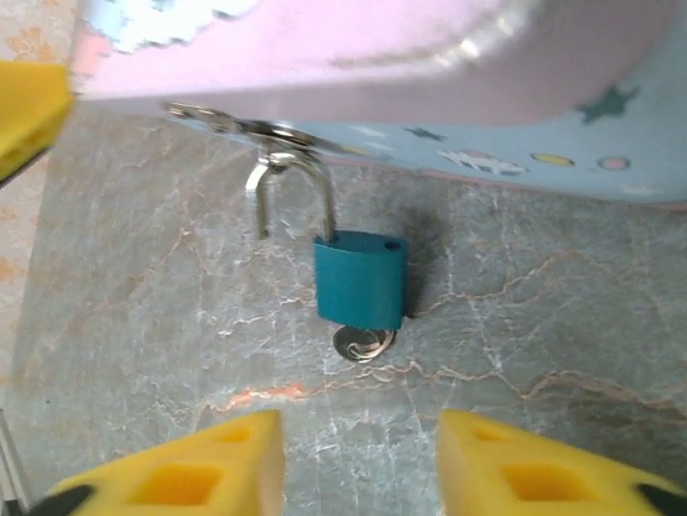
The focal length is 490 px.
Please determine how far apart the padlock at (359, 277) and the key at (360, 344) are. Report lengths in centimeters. 3.2 centimeters
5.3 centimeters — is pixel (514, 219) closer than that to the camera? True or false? false
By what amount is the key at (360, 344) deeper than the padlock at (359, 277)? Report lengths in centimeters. 2.3 centimeters
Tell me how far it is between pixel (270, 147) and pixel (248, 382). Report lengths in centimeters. 11.1 centimeters
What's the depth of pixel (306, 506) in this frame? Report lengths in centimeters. 15.7 centimeters
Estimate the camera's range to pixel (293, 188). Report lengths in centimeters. 18.7 centimeters
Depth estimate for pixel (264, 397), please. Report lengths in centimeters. 18.3 centimeters
